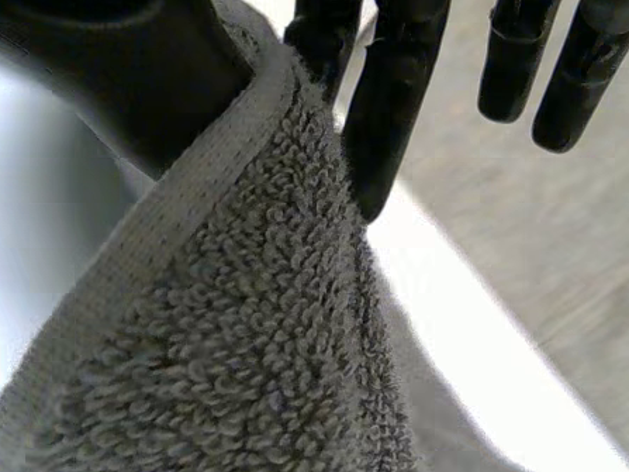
- Let me know the depth of the spot at pixel [567, 302]. Answer in millimeters. No need to be exact. Leave out the unit.
= 633
- Tell which is farther away: the spot at pixel [543, 441] or the spot at pixel [550, 402].
= spot at pixel [550, 402]
- Distance of the spot at pixel [460, 110] relative to the spot at pixel [567, 302] in millimeters? No need to be exact. Leave out the unit.
= 312
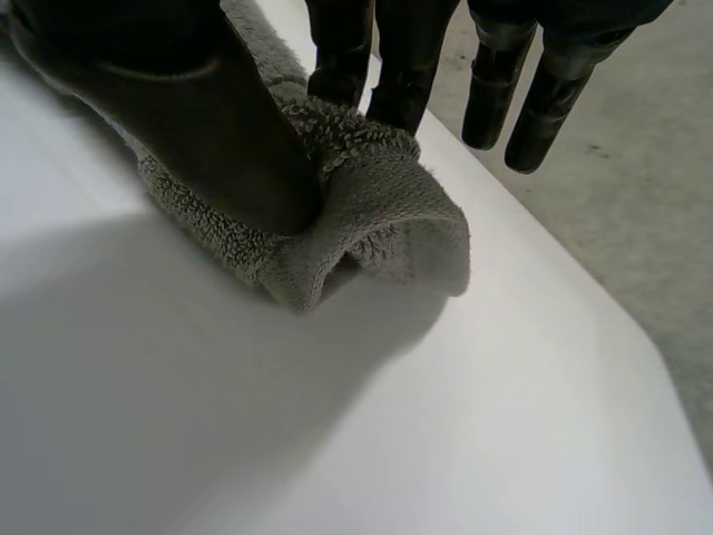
- Let me know the depth of the spot at pixel [605, 66]. Answer in millimeters. No need to be exact. Leave out the unit.
= 510
- Distance of the spot at pixel [617, 55] relative to the spot at pixel [684, 89] in millimeters? No need to be exact. Leave out the unit.
= 81
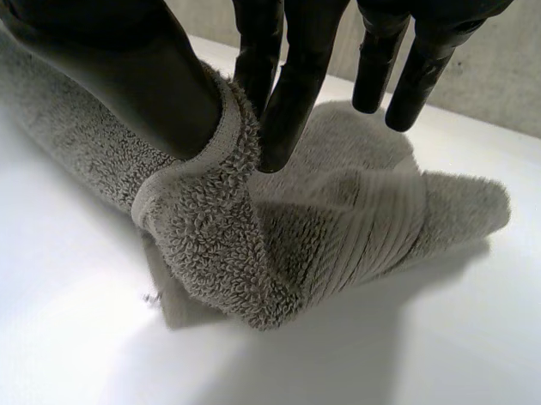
- Let me know the depth of the spot at pixel [486, 389]. Answer in millimeters. No need to be exact. Leave out the unit.
= 233
- Distance of the spot at pixel [529, 374] relative to the spot at pixel [514, 64] in millimeters? No need to be exact. Leave out the unit.
= 489
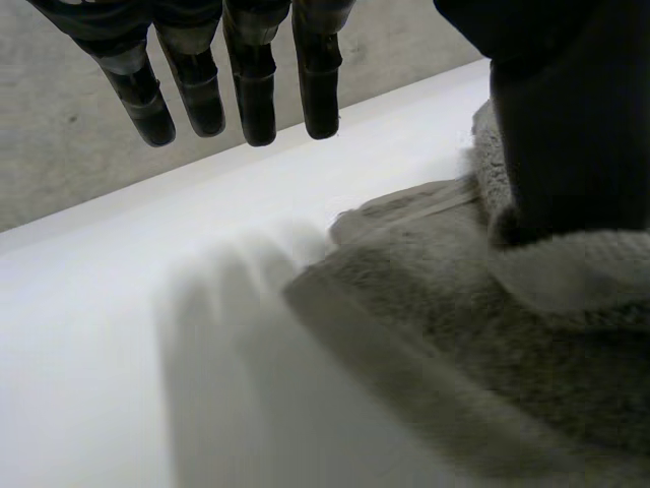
- Let me know the depth of the spot at pixel [365, 45]. Answer in millimeters. No need to be exact. Leave out the unit.
= 630
- Distance of the spot at pixel [399, 44] relative to the spot at pixel [102, 434] in millimeters? No need to be exact. Leave out the unit.
= 668
